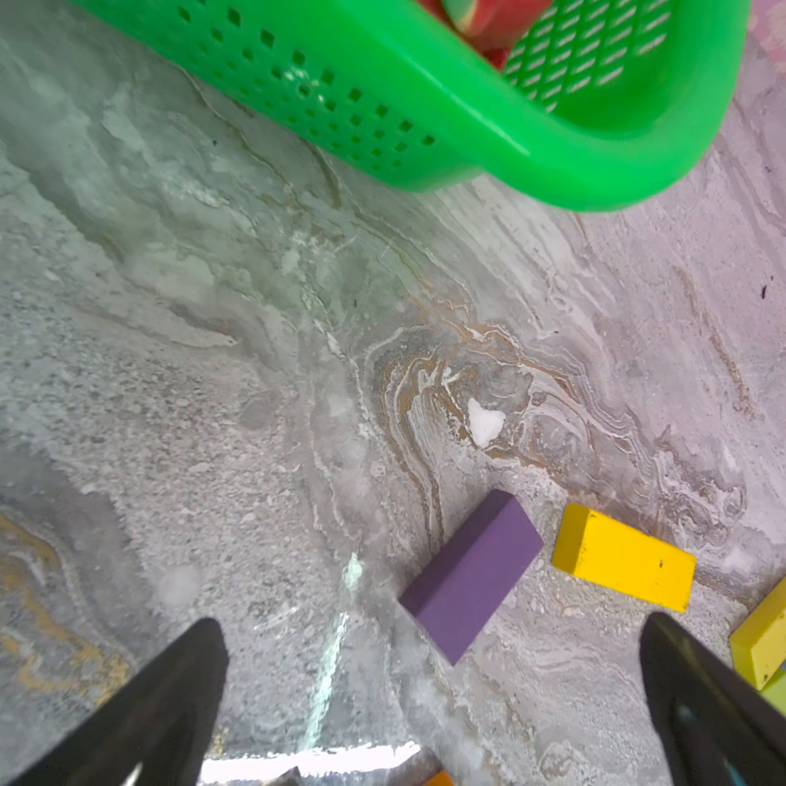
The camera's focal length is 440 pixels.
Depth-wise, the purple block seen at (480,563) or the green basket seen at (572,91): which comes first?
the green basket
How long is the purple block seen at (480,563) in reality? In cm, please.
5.9 cm
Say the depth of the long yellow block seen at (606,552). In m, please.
0.211 m
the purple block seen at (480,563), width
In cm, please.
3.2 cm
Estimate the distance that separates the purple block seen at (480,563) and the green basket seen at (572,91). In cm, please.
16.4 cm
